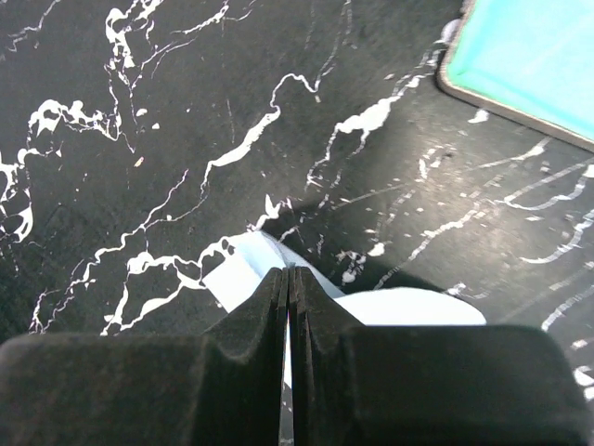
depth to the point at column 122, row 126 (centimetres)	21.4
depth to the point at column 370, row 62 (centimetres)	17.9
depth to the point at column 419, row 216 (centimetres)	18.9
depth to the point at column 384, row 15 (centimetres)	17.3
